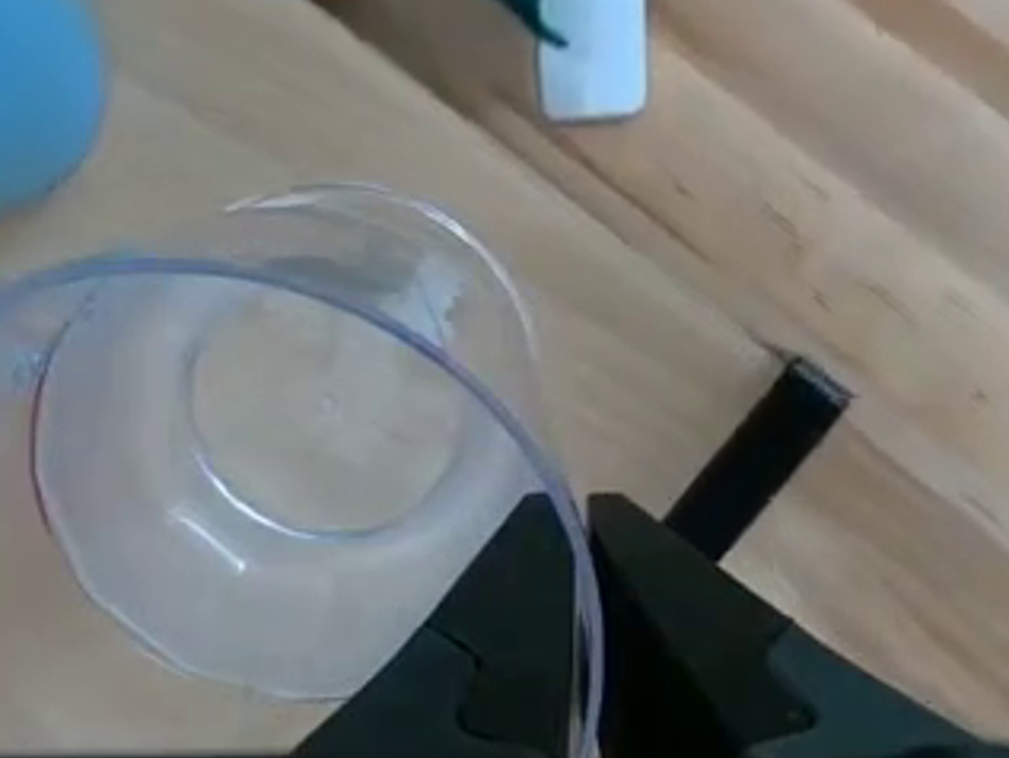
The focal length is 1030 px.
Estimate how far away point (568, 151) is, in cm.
34.4
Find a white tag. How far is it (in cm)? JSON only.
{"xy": [593, 33], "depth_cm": 33.6}
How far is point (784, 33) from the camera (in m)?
0.33
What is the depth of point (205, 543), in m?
0.15
